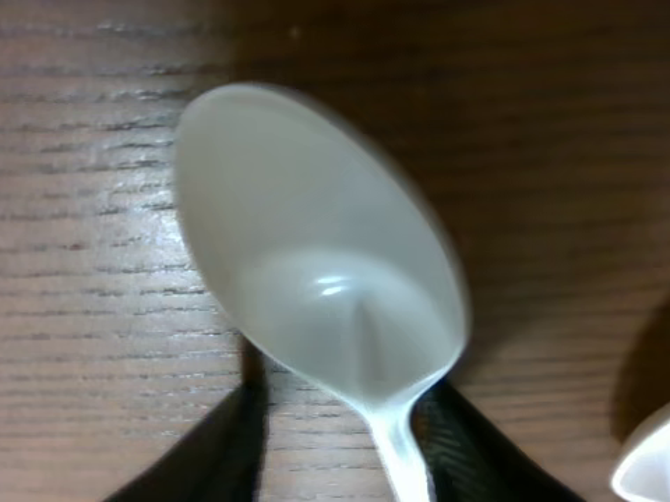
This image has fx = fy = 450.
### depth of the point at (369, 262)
Around 2.8 in.

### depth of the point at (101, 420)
Around 4.0 in.

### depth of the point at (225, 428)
Around 2.8 in.

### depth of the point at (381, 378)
Around 3.4 in.

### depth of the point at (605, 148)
Around 2.6 in.

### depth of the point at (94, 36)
Around 2.3 in.

